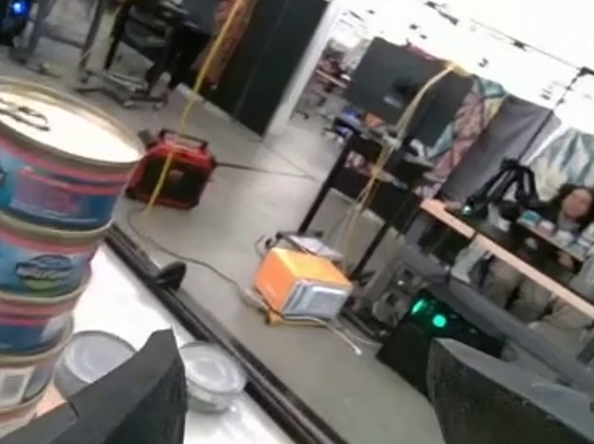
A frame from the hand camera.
[INFO] offset from gripper axis to the blue-and-red salmon tin seen at x=52, y=153: 11.0 cm to the left, 2.1 cm up.
[INFO] the blue-and-red salmon tin seen at x=52, y=153 forward distance from tips along the approach axis: 14.7 cm.
